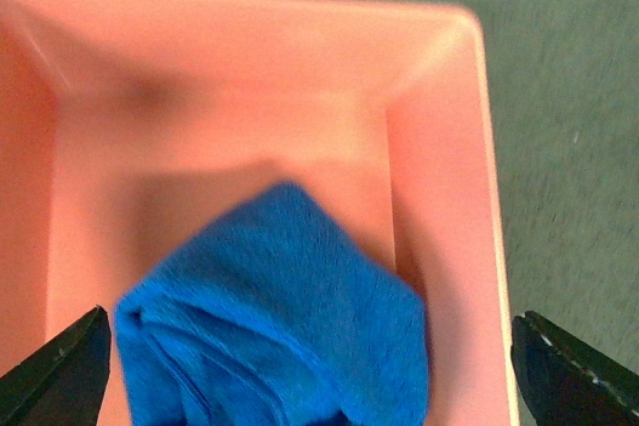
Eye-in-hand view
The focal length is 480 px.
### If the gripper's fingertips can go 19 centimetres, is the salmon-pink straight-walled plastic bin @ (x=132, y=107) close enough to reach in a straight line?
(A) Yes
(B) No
B

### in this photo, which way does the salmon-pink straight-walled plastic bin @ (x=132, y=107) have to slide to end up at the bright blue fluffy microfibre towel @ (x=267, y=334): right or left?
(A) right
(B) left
A

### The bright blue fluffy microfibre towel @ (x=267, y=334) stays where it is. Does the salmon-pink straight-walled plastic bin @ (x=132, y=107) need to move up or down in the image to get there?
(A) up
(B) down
B

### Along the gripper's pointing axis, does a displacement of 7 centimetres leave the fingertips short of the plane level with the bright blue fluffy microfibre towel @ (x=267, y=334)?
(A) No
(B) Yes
B

